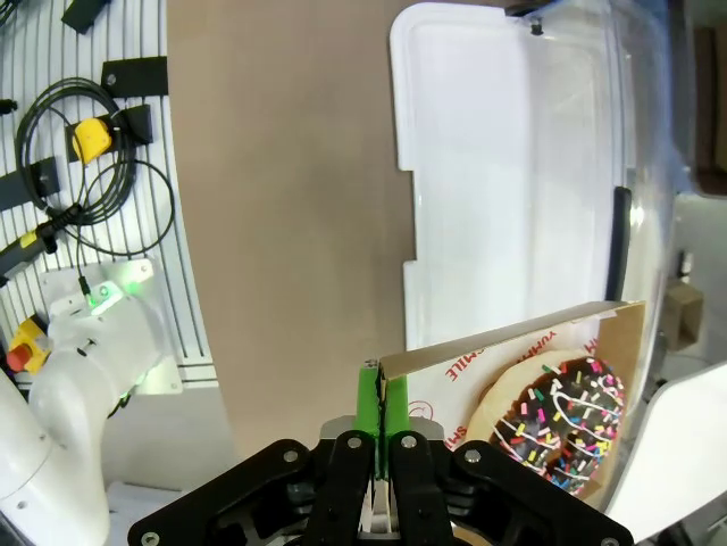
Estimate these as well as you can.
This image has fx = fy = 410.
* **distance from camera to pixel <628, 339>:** 0.18 meters
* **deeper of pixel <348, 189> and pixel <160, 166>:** Pixel <160, 166>
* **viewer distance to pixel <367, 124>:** 0.42 meters
